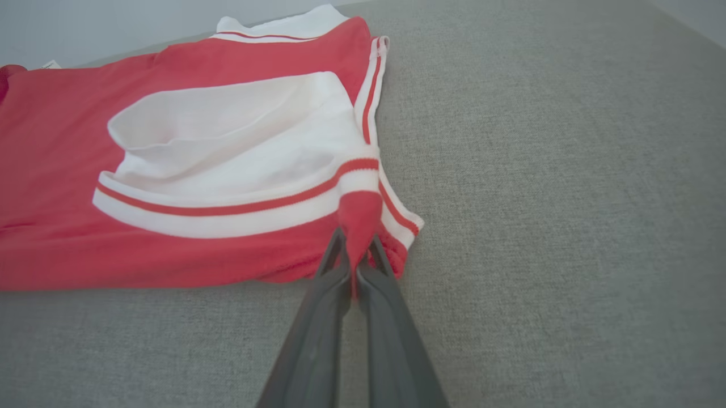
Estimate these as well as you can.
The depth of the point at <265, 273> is 13cm.
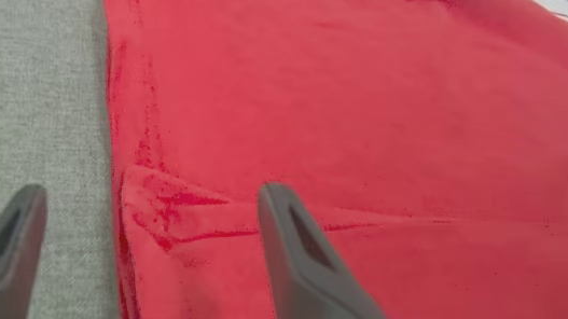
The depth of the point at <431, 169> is 23cm.
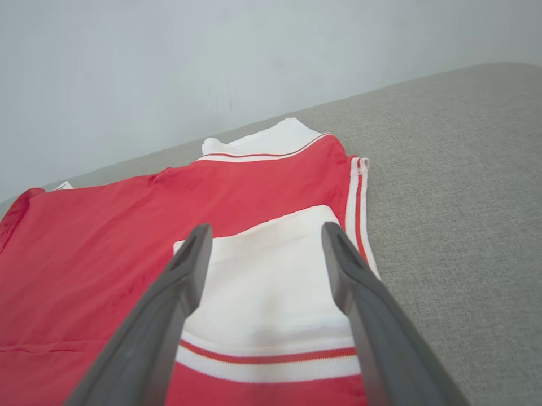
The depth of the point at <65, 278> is 24cm.
